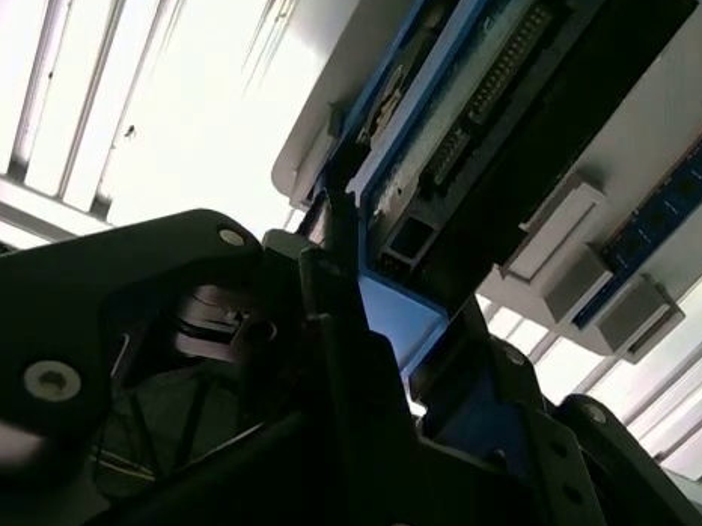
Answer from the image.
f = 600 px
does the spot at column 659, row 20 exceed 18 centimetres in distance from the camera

no

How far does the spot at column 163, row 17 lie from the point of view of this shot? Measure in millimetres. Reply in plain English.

The spot at column 163, row 17 sits 247 millimetres from the camera.

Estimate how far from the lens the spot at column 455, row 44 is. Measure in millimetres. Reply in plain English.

The spot at column 455, row 44 appears at a camera distance of 122 millimetres.

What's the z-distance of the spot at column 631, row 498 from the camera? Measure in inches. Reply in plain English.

The spot at column 631, row 498 appears at a camera distance of 3.9 inches.

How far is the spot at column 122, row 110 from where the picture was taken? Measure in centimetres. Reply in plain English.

The z-distance from the camera to the spot at column 122, row 110 is 26.6 centimetres.

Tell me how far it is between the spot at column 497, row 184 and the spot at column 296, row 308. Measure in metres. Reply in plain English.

A string stretched from the spot at column 497, row 184 to the spot at column 296, row 308 would measure 0.042 metres.

